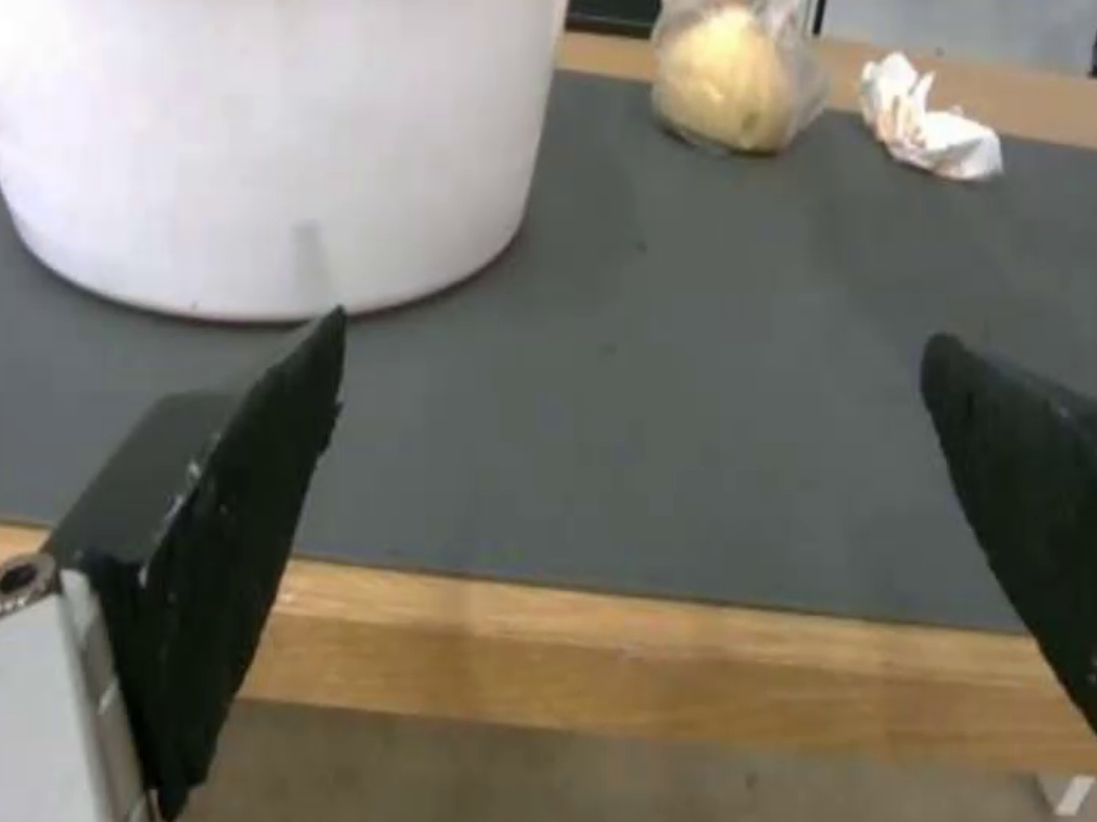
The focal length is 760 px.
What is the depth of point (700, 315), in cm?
28.0
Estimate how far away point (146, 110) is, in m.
0.200
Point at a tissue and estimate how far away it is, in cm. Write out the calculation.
Location: (944, 143)
Edge pixels: (864, 69), (980, 179)
Apparent span = √((980 − 864)² + (179 − 69)²) = 160 px
Physical span ≈ 9.6 cm
Distance = focal length × physical span ÷ apparent span = 760 × 9.6 ÷ 160 = 45.6 cm
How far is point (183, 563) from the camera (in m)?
0.081
